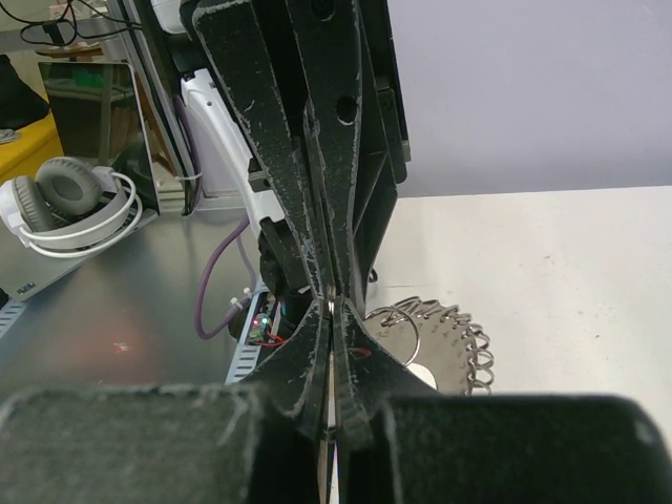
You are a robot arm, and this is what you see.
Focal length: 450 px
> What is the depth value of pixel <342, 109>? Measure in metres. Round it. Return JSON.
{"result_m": 0.16}
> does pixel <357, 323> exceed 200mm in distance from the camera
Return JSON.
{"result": false}
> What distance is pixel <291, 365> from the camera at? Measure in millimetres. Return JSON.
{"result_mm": 89}
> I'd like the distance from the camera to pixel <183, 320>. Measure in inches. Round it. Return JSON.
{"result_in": 23}
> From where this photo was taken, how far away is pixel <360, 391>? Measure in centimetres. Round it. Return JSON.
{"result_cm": 8}
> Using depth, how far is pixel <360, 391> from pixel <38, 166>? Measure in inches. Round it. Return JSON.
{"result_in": 108}
